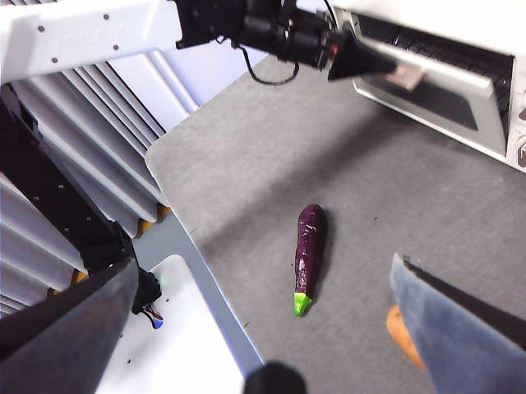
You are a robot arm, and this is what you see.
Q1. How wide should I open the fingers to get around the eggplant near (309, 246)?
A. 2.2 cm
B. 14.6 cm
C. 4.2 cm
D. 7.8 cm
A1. C

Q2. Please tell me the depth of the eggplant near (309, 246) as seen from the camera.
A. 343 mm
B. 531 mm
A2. B

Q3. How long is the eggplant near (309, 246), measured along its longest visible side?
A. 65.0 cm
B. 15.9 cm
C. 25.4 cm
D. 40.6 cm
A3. B

